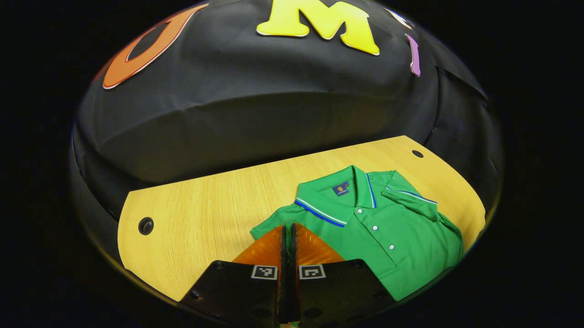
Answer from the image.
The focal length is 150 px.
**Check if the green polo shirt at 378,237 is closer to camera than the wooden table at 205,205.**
yep

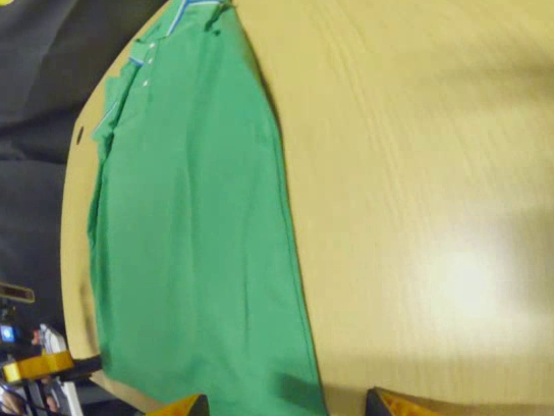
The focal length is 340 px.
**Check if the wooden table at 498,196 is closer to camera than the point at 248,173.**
yep

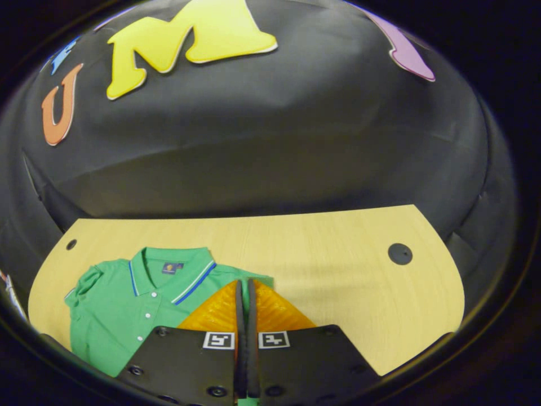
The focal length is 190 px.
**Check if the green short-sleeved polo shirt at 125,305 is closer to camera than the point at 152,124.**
yep

